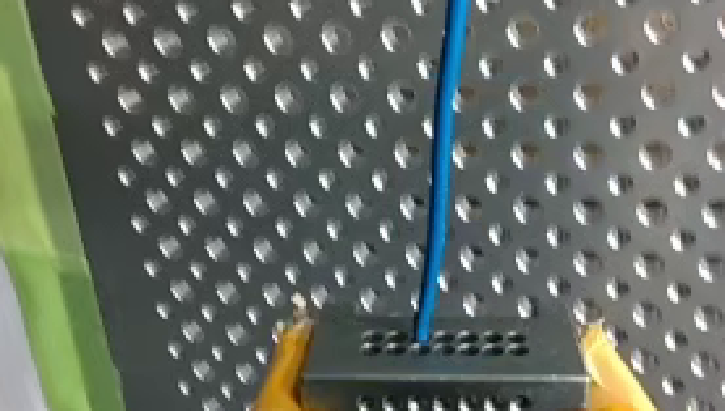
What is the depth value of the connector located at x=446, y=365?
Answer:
The depth is 11.3 cm.
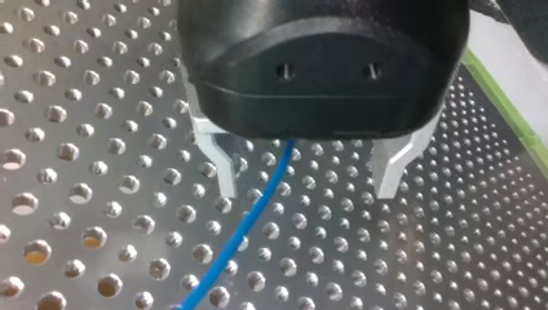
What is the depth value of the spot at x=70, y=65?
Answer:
The depth is 19.2 cm.
